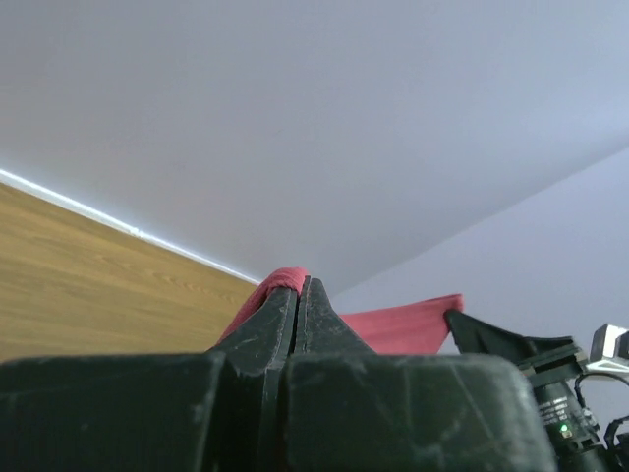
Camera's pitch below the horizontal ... 24°
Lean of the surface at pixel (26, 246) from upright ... 90°
